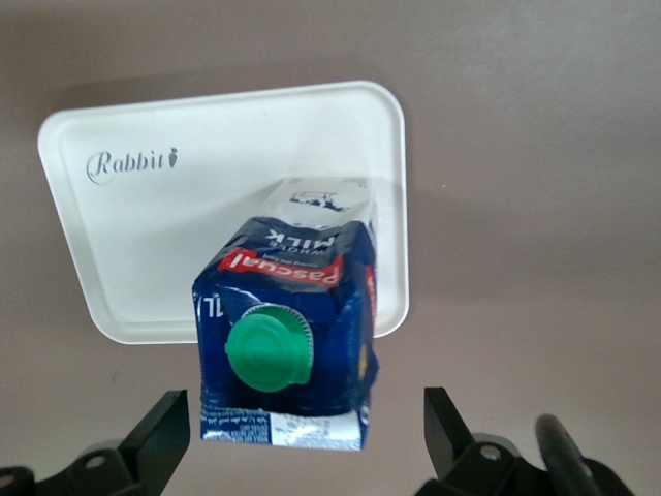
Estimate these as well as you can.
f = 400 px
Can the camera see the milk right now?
Yep
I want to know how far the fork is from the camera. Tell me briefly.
I don't see a fork.
